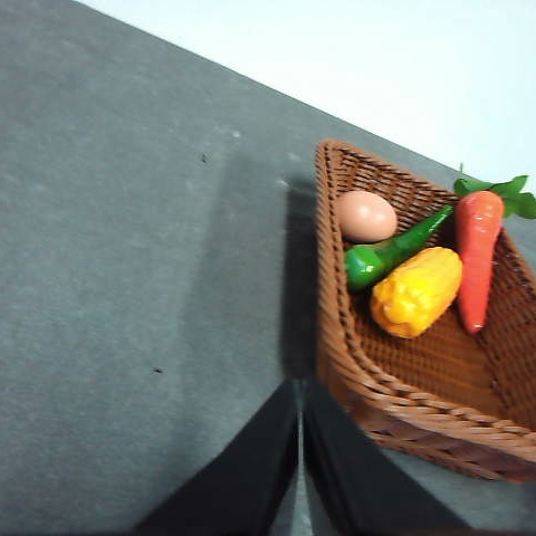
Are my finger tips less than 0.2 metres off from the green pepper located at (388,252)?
nope
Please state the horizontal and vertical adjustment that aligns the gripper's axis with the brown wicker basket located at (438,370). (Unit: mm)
Shift 95 millimetres to the right and 120 millimetres down.
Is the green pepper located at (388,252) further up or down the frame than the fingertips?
The green pepper located at (388,252) is further up in the frame.
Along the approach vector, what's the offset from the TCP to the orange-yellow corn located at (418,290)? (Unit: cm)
Around 19.7 centimetres to go.
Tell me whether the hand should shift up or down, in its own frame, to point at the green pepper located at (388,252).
For pointing at the green pepper located at (388,252), the required vertical shift in the gripper's own frame is down.
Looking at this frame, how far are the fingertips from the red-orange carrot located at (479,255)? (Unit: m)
Something like 0.345 metres.
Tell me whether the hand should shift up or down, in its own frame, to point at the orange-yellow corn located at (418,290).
For pointing at the orange-yellow corn located at (418,290), the required vertical shift in gripper coordinates is down.
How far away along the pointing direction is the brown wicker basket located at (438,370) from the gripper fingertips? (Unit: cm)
Roughly 20.2 centimetres.
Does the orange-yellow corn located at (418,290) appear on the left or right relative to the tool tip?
Confirmed: right.
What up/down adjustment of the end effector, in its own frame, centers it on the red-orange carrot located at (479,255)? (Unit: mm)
The TCP, moving up or down in the gripper's own frame to center on the red-orange carrot located at (479,255), needs to go 69 millimetres down.
